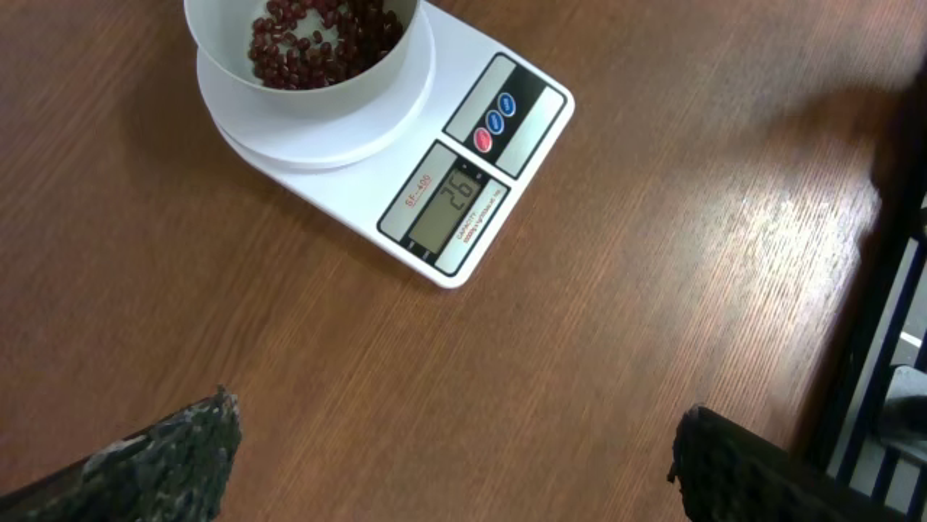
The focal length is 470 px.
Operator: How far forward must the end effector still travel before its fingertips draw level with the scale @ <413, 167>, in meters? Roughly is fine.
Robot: Around 0.21 m forward.
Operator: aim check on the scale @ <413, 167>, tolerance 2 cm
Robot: No
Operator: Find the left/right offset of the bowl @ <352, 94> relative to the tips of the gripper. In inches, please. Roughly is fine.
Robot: I'd say 2 in left.
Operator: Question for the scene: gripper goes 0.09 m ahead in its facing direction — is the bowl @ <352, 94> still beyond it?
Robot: Yes
